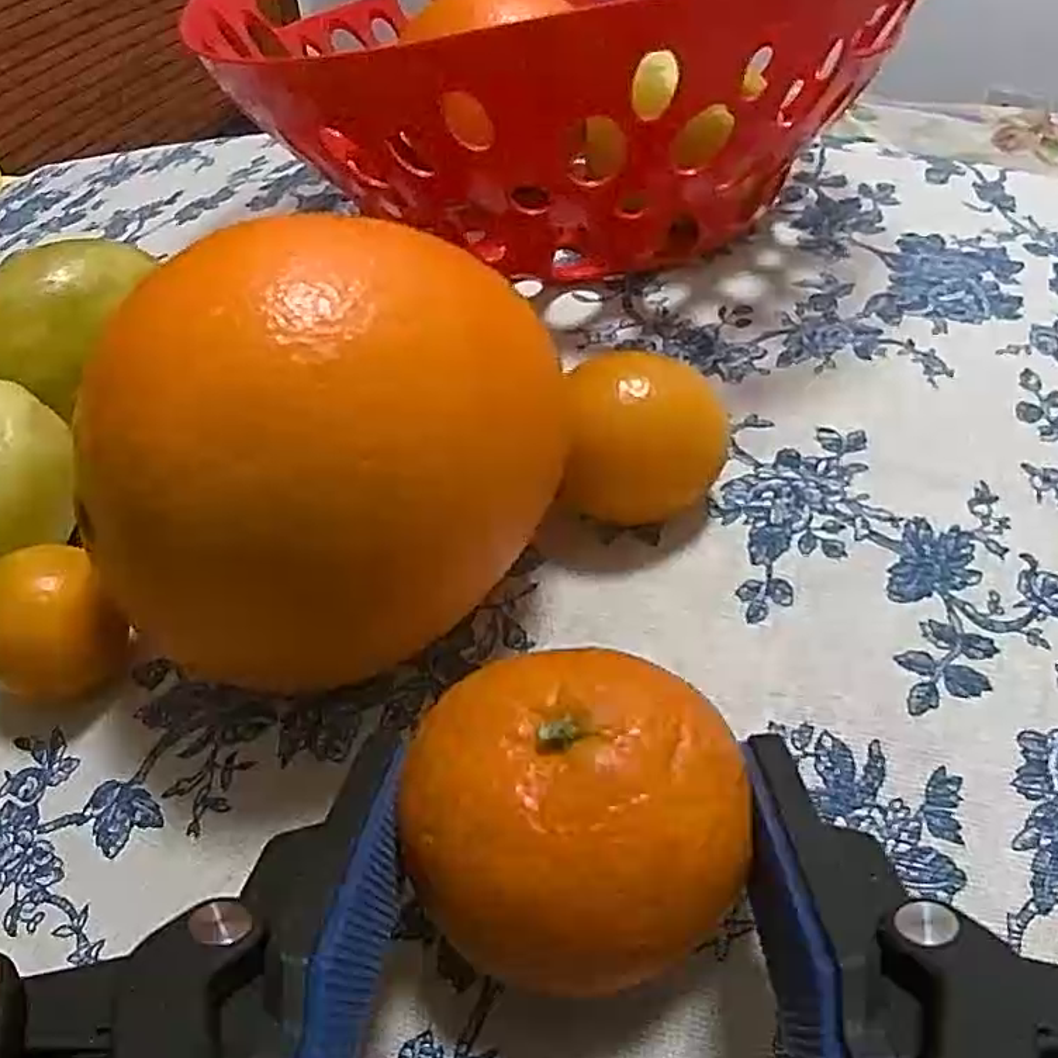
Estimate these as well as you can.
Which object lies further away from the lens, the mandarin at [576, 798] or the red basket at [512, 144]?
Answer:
the red basket
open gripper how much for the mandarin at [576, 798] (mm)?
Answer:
~42 millimetres
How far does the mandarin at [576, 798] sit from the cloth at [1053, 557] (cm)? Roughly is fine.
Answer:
~13 centimetres
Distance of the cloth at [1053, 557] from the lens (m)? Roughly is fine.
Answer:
~0.16 metres
